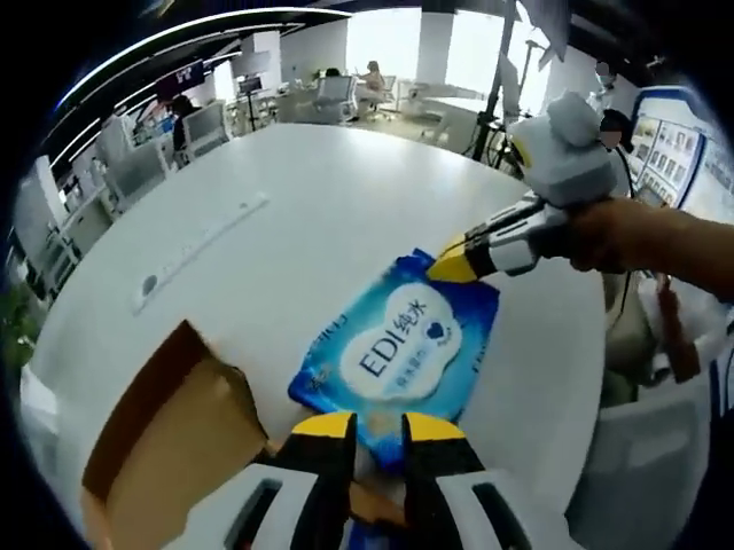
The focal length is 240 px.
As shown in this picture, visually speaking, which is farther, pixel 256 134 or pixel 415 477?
pixel 256 134

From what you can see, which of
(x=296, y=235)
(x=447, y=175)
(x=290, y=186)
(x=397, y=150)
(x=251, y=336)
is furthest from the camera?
(x=397, y=150)

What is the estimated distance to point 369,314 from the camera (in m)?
0.20

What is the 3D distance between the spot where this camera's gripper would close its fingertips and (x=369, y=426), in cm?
4.1

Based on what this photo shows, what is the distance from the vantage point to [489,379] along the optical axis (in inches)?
8.03

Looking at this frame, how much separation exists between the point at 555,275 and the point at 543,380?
0.17 meters

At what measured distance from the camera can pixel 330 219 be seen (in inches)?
12.88

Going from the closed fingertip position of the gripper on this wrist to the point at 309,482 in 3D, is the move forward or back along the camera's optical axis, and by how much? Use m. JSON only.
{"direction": "back", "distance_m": 0.069}

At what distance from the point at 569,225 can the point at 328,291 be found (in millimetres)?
229

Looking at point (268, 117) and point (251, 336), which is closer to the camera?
point (251, 336)

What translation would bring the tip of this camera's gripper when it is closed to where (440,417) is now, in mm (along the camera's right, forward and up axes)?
(46, 31, -33)

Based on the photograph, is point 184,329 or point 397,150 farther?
point 397,150

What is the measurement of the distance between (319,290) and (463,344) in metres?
0.16

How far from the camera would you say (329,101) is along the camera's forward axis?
1.90 meters

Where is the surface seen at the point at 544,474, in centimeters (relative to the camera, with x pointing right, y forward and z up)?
(15.5, 14.4, -16.4)

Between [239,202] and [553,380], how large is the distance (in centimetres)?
54.1

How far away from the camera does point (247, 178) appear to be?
0.42 meters

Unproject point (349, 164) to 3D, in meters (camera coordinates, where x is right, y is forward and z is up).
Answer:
(-0.064, 0.444, 0.285)

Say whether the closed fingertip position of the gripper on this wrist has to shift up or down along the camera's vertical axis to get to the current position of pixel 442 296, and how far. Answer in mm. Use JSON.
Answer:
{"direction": "up", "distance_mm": 55}

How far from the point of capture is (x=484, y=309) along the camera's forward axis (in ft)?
0.69

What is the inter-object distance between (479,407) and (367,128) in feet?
11.61

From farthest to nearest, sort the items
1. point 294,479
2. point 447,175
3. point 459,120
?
point 459,120 > point 447,175 > point 294,479

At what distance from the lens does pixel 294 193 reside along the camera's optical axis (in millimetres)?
373

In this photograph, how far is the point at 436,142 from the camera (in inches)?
75.95

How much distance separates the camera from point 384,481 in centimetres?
15.2

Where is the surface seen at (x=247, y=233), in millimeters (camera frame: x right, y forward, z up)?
(-196, 310, 101)
